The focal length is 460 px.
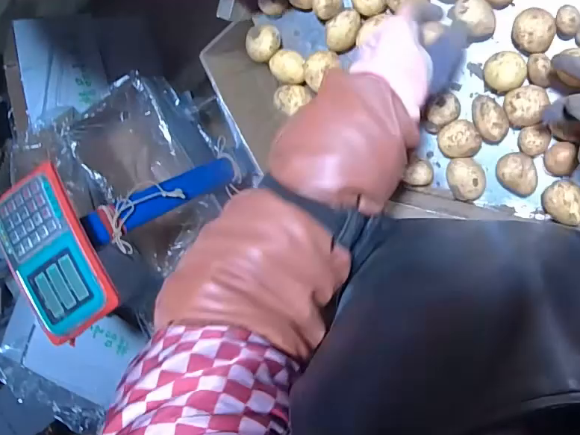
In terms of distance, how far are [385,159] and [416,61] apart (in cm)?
9.7

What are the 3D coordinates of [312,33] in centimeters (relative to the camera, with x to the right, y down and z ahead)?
(2.1, -23.6, 56.7)

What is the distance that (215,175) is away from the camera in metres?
1.052

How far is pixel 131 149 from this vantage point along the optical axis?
1112 mm

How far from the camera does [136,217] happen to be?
84.0 centimetres

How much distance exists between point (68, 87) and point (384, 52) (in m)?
1.267

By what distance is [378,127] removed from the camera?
349 mm

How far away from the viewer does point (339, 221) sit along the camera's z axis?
1.230 feet

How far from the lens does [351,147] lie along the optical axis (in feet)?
1.168

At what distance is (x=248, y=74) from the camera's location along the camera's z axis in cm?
81.6

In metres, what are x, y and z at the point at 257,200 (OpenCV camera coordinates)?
(-0.025, -0.013, 0.357)

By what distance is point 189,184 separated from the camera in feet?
3.176

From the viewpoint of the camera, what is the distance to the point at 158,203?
0.878 meters

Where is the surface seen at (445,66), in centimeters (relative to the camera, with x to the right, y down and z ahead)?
(13.7, -13.7, 38.2)
